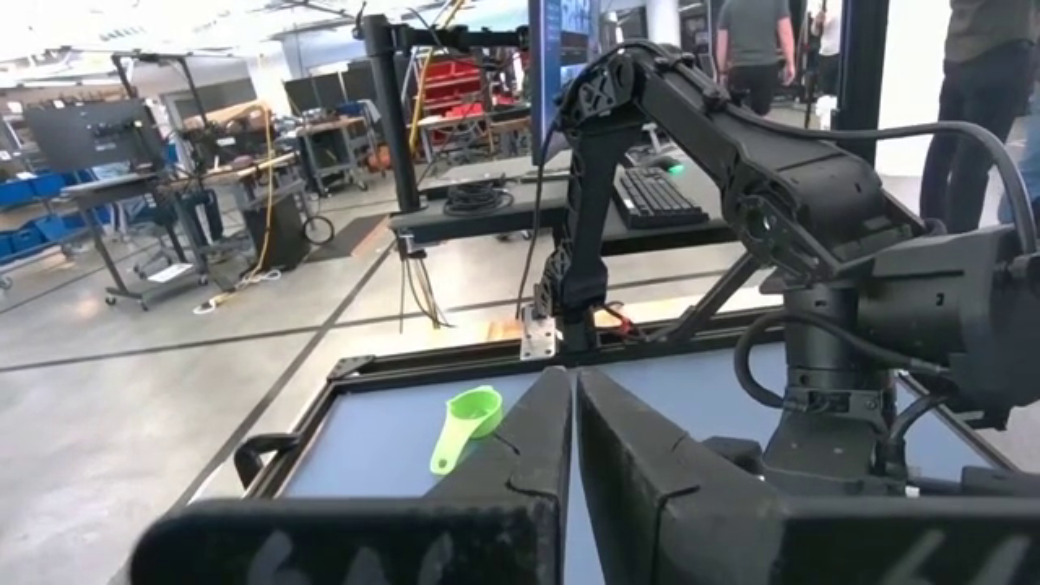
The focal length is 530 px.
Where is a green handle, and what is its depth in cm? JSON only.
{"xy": [457, 431], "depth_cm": 60.7}
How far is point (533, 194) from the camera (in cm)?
115.0
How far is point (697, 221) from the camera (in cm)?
105.5
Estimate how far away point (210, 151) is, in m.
4.50
